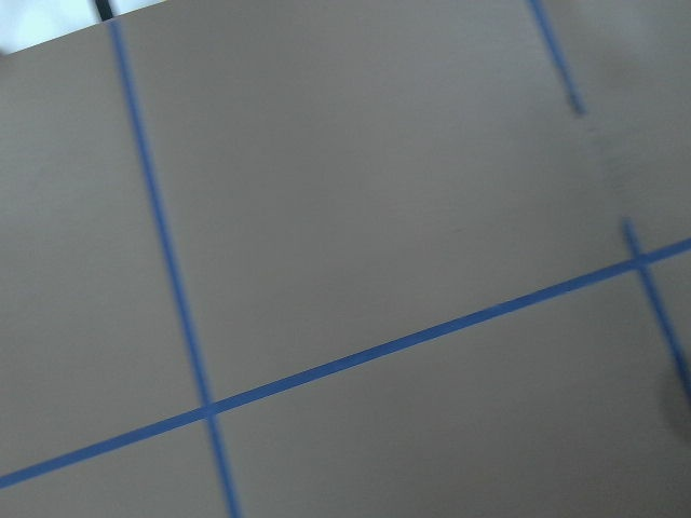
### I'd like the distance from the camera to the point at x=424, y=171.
461 mm

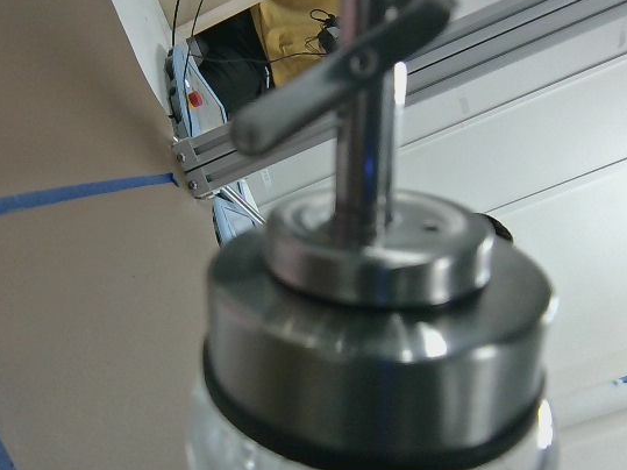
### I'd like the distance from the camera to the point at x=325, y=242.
180 mm

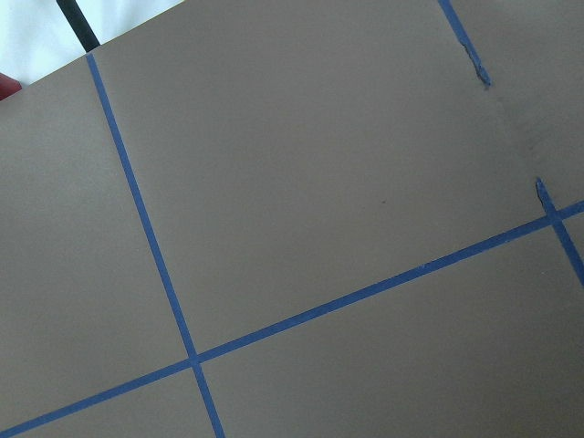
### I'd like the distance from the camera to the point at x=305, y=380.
440 mm

